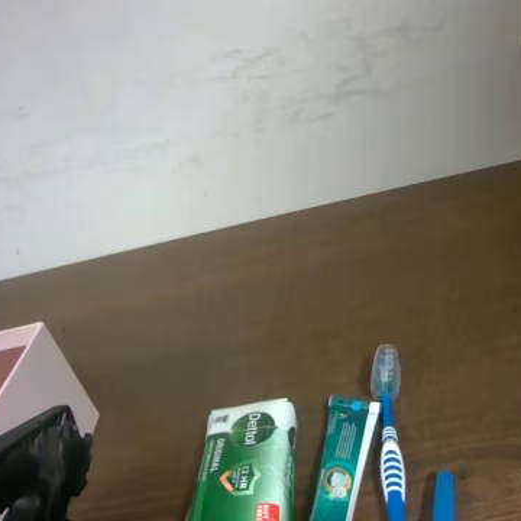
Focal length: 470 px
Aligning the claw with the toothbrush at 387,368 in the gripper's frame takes 0.054 meters right and 0.125 meters down.
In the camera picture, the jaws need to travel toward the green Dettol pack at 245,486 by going down.
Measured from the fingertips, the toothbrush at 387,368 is 0.227 meters away.
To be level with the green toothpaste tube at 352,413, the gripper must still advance 0.161 meters.
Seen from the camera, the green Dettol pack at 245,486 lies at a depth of 0.245 meters.
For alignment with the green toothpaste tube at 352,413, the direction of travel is right.
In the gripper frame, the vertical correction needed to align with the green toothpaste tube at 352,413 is 0.144 meters down.
